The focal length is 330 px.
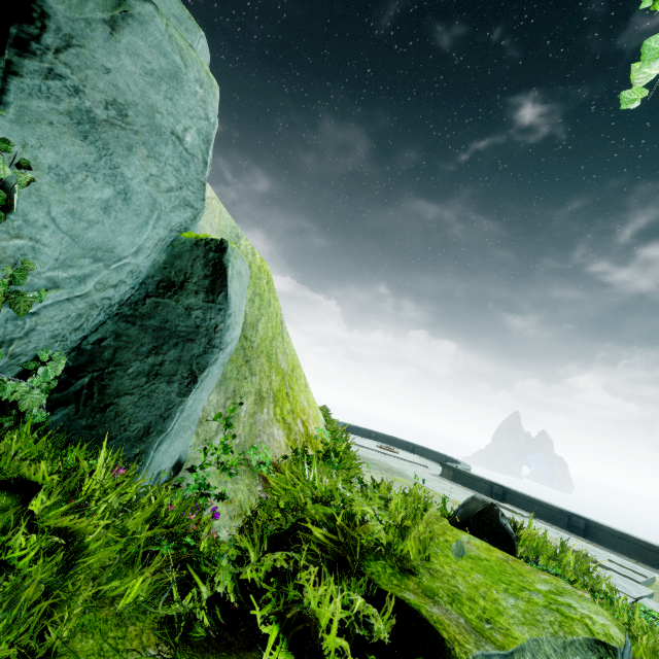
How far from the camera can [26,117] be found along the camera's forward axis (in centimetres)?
240

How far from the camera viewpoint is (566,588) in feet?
9.09

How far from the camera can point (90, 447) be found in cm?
301

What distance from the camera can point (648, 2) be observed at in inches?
62.2

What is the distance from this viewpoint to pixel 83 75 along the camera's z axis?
8.71ft

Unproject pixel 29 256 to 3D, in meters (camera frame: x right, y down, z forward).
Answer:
(-2.24, -0.54, 2.46)

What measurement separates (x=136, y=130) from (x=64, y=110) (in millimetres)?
540

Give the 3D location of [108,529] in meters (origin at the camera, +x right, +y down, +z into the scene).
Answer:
(-1.42, 1.29, 2.12)

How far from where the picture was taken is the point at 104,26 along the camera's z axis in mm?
2732

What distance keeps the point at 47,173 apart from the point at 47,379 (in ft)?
5.57

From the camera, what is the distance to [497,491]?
18.0 m

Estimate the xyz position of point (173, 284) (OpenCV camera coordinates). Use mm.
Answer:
(-1693, -486, 3576)

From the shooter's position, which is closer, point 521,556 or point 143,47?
point 143,47

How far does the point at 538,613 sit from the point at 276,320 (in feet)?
18.8

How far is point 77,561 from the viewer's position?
191 centimetres

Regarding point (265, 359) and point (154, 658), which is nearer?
point (154, 658)

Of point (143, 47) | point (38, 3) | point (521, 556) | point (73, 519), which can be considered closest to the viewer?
point (73, 519)

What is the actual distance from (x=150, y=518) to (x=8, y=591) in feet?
3.91

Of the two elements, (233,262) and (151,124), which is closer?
(151,124)

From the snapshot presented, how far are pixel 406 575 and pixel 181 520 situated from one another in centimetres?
198

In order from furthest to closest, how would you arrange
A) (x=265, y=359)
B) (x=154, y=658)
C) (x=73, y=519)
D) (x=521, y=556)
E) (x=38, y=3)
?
(x=265, y=359)
(x=521, y=556)
(x=38, y=3)
(x=73, y=519)
(x=154, y=658)

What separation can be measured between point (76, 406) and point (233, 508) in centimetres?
202

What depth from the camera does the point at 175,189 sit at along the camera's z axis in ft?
11.4
